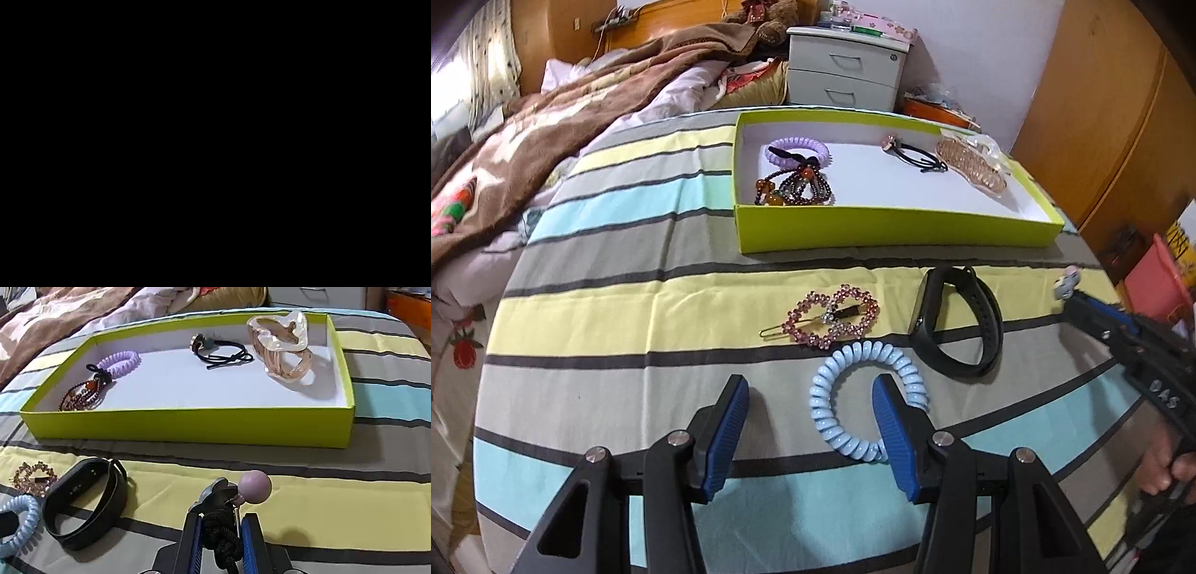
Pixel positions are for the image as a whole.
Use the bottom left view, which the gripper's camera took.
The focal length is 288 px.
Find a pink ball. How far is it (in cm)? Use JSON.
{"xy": [254, 489], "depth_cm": 12.0}
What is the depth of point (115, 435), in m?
0.208
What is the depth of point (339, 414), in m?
0.152
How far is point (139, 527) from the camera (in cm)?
15.9
